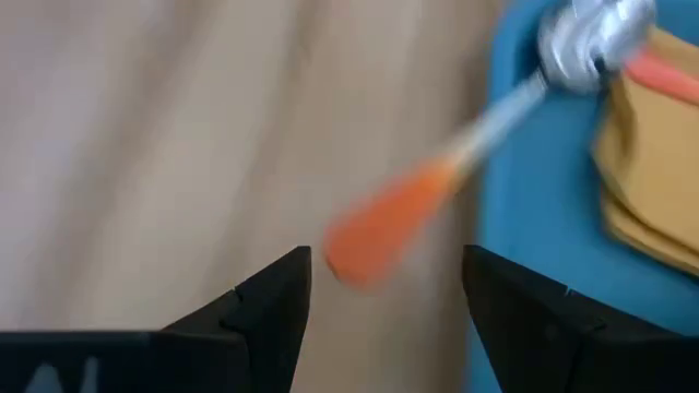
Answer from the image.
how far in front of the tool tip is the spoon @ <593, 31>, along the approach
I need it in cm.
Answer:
8.0
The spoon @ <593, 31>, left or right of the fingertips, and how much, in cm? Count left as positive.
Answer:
-9.9
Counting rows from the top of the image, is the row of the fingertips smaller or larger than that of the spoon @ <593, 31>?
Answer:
larger
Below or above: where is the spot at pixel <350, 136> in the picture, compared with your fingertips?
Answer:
above
